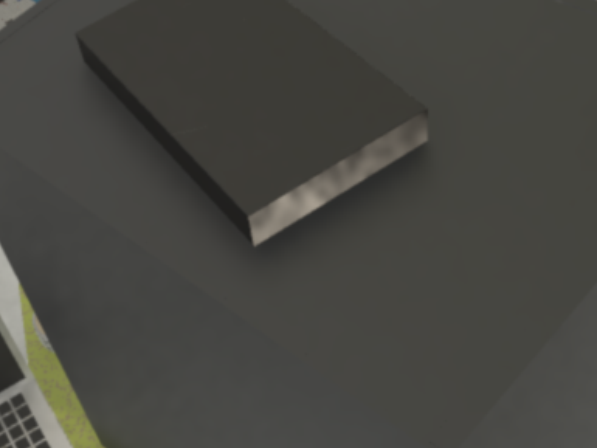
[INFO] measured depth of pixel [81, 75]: 26 inches.
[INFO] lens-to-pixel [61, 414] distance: 45 inches.
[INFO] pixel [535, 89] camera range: 25 inches.
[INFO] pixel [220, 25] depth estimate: 25 inches.
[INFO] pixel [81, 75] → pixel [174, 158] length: 5 inches.
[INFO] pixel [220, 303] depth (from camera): 21 inches.
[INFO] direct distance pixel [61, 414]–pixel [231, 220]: 26 inches.
